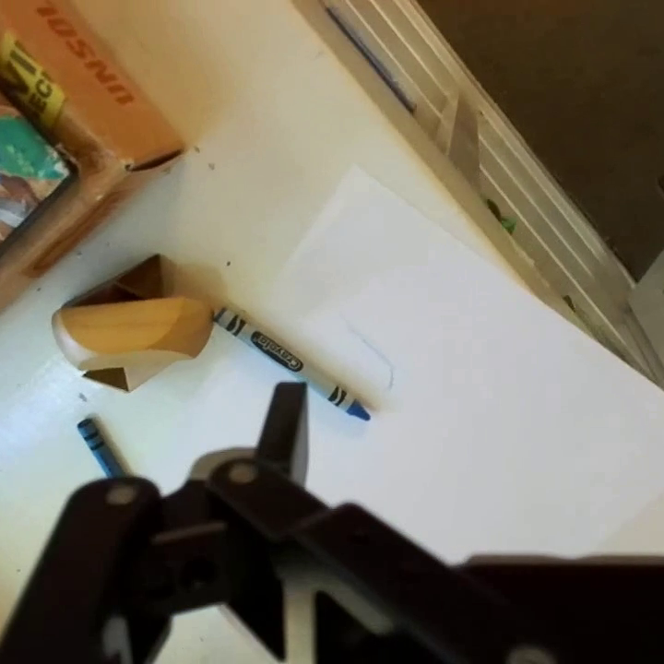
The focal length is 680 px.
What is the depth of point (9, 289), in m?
0.299
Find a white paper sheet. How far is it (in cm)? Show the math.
Location: (503, 459)
Endpoints: (276, 287), (615, 530)
Apparent size = sqrt((615 - 276)**2 + (530 - 287)**2) = 417 px
Physical size ~ 21.1 cm
Depth = focal length * physical size / apparent size = 680 * 21.1 / 417 = 34.4 cm
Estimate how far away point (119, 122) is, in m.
0.258
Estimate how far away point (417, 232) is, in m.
0.297
